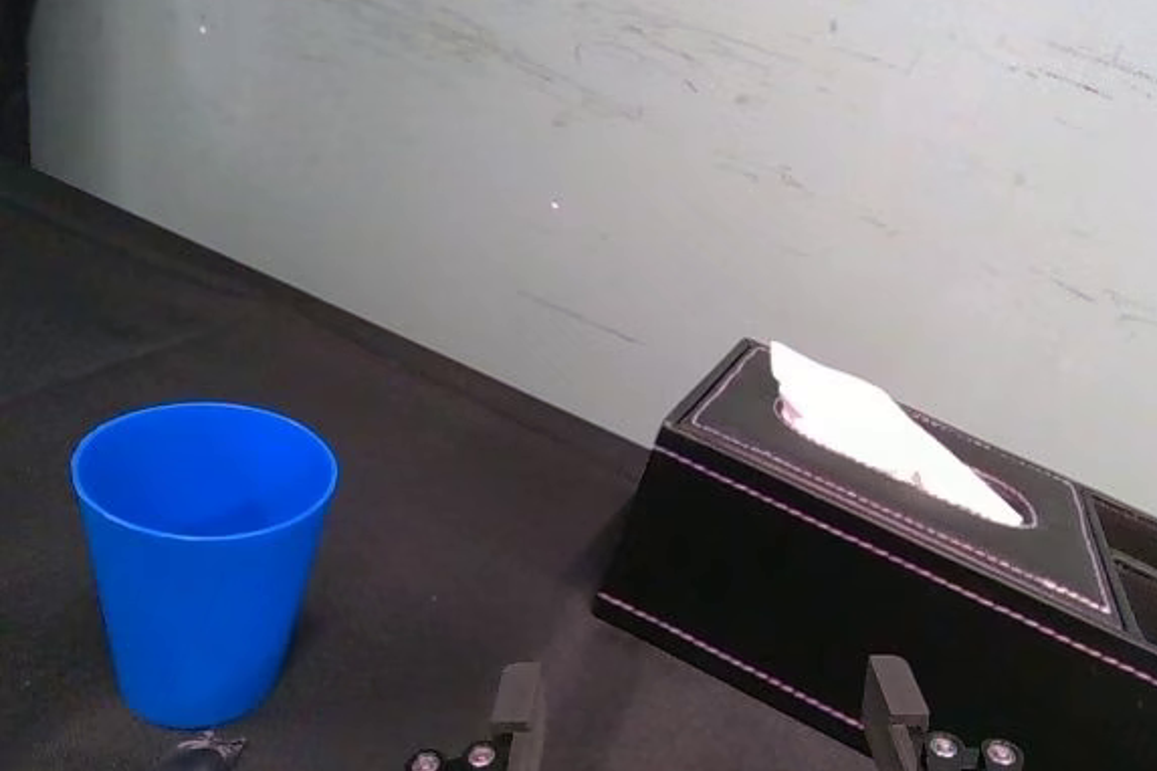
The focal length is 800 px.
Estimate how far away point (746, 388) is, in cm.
33.7
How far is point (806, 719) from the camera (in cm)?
31.4
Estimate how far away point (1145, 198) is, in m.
0.56
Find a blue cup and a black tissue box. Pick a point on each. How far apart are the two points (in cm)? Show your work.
Blue cup: pixel (204, 497), depth ≈ 24.9 cm
Black tissue box: pixel (1093, 634), depth ≈ 26.1 cm
Difference in the image plane ≈ 29.1 cm
Depth difference = 26.1 - 24.9 = 1.2 cm
Distance = √(difference in the image plane² + depth difference²) = √(29.1² + 1.2²) = 29.1 cm
